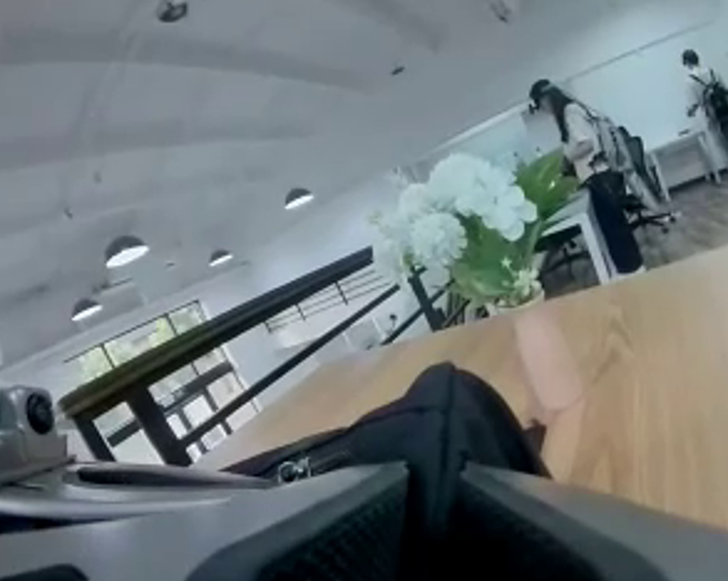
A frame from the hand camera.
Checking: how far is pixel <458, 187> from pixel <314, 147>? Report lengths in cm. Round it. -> about 642 cm
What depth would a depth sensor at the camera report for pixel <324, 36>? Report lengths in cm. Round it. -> about 384 cm
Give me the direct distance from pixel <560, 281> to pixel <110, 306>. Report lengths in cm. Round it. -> about 653 cm
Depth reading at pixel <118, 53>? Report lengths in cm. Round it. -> about 277 cm
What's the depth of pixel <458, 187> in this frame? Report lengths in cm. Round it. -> about 28 cm
